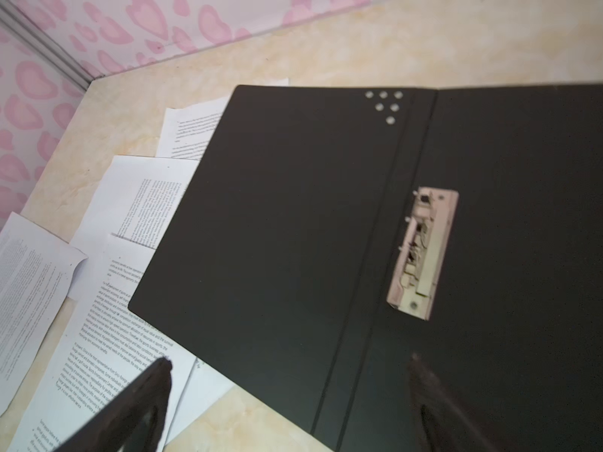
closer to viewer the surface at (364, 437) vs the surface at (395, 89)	surface at (364, 437)
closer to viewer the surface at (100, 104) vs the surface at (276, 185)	surface at (276, 185)
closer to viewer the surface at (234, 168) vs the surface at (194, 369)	surface at (194, 369)
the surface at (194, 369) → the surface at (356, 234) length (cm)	19.0
